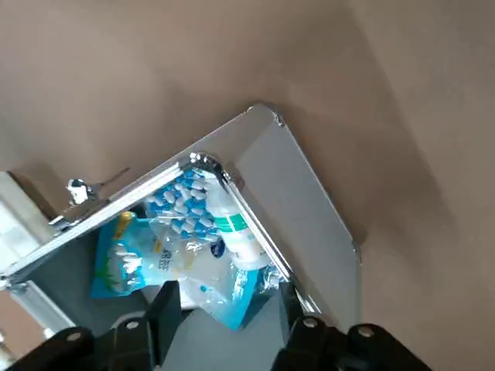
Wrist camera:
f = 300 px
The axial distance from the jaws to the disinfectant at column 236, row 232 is 74 mm.
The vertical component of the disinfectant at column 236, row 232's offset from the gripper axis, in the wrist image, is 12 mm up.
